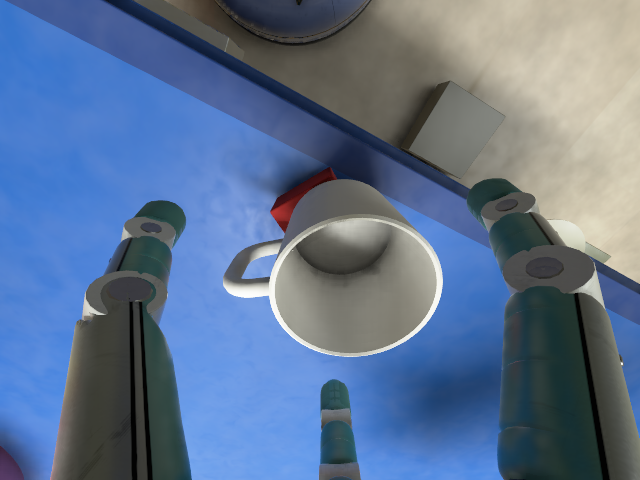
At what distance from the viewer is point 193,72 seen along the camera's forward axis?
203 mm

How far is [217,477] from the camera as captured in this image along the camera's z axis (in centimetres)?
46.9

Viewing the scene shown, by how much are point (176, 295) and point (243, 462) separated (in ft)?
1.185

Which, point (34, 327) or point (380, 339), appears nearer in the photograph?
point (380, 339)

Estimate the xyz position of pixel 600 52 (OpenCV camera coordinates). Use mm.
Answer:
(889, -594, 811)

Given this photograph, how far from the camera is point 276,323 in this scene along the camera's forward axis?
31.4cm

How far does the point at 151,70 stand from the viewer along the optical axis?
20.3cm

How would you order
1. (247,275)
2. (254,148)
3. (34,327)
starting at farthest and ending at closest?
(34,327)
(247,275)
(254,148)

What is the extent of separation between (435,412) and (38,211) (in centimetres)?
55.7

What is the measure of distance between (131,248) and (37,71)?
244mm

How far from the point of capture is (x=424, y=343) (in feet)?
1.083

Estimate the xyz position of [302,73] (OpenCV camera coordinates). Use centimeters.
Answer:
(-5.7, -54.0, 83.0)

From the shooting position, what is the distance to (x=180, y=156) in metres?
0.230

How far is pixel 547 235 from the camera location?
72 millimetres

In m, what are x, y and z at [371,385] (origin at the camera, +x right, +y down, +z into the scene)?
(0.073, 0.207, 0.364)

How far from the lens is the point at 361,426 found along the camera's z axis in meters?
0.405

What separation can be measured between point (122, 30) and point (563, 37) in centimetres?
118.4

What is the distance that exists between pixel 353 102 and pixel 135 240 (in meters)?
0.926

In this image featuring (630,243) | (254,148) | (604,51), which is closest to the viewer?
(254,148)

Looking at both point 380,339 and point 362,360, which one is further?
point 362,360

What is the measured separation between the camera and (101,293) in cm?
6.3

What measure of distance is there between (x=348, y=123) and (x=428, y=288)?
0.552 feet
